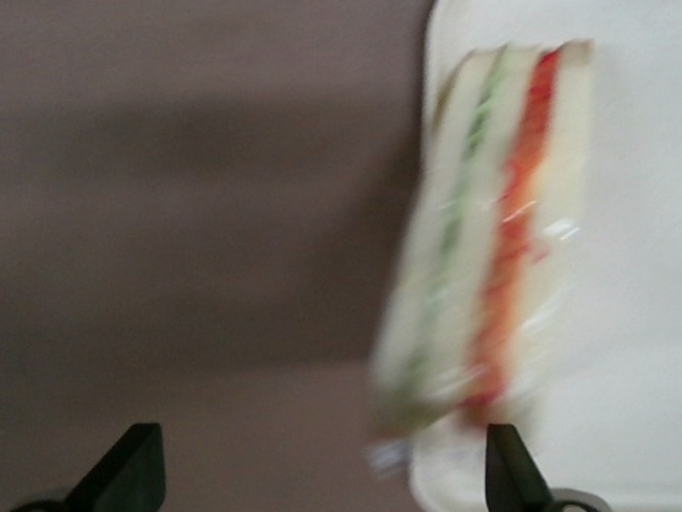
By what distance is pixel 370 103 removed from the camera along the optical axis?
23.1 cm

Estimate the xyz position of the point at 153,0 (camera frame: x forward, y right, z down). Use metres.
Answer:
(0.224, -0.073, -0.099)

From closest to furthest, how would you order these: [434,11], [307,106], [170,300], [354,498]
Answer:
1. [434,11]
2. [307,106]
3. [170,300]
4. [354,498]

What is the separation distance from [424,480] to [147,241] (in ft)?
0.584

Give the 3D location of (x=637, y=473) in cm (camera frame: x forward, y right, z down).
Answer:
(28.4, 15.3, 11.2)

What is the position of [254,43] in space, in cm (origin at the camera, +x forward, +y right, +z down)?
(22.6, -3.4, -8.4)

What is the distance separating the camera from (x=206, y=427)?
29.3 cm

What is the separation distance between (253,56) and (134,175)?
7.3cm

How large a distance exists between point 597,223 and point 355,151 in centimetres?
10.9

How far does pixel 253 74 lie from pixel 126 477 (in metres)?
0.159

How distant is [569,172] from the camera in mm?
163

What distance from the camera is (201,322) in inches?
10.68

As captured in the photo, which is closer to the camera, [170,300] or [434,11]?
[434,11]

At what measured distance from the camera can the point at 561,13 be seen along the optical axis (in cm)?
21.4

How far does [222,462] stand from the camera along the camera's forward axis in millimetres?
300

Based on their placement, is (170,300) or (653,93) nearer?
(653,93)

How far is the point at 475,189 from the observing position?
166mm

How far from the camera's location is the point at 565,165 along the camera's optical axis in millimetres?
164

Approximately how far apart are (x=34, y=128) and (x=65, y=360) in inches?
4.39

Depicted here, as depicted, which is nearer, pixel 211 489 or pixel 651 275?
pixel 651 275

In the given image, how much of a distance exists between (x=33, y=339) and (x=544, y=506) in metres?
0.254

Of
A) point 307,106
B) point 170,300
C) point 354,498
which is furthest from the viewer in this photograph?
point 354,498

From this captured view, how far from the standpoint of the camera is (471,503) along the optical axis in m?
0.292
